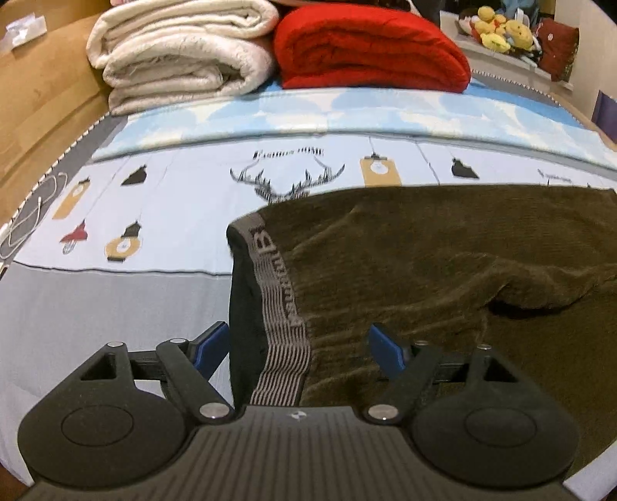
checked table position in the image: checked table not found
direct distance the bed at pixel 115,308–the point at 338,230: 29 cm
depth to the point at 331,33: 55 cm
